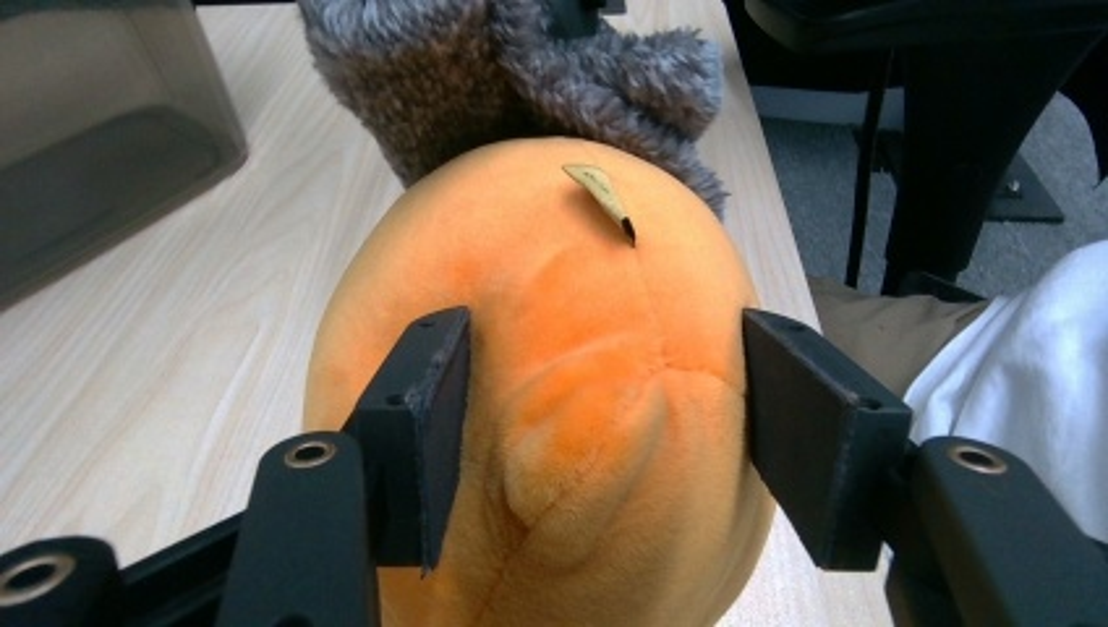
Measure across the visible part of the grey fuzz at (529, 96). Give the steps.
True size ≈ 9.0 cm
Edges: (323, 76), (715, 115)
Size in the image = √((715 − 323)² + (115 − 76)²) = 394 px
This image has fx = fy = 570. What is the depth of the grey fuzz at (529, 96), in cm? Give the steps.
Distance = focal length × true size ÷ size in the image = 570 × 9.0 ÷ 394 = 13.0 cm
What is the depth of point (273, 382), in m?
0.22
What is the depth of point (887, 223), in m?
1.21
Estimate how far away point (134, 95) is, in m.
0.26
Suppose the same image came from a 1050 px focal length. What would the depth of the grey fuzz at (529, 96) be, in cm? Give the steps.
Distance = focal length × true size ÷ size in the image = 1050 × 9.0 ÷ 394 = 24.0 cm
